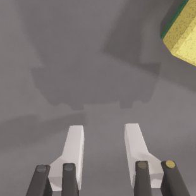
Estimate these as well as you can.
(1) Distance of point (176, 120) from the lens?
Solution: Around 0.169 meters.
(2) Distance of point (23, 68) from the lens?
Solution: Around 0.138 meters.
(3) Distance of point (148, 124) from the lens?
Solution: Around 0.172 meters.
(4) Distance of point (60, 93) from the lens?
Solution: Around 0.151 meters.
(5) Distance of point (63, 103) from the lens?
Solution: Around 0.157 meters.
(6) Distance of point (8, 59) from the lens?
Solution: Around 0.134 meters.
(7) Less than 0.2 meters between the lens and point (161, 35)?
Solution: Yes.
